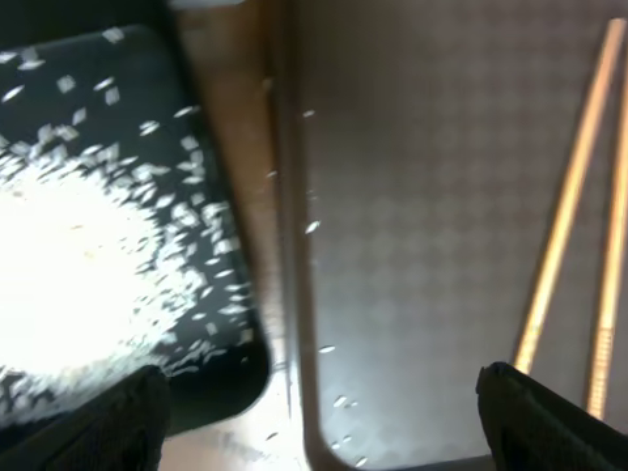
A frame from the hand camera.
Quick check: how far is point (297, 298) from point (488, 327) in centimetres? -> About 10.9 centimeters
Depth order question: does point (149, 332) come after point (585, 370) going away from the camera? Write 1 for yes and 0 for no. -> 0
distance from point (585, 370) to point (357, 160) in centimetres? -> About 18.4 centimeters
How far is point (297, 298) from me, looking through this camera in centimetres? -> About 21.8 centimeters
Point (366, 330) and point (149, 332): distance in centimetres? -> About 11.0 centimeters
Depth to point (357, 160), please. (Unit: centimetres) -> About 21.4 centimeters
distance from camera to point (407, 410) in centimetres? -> About 23.3 centimeters
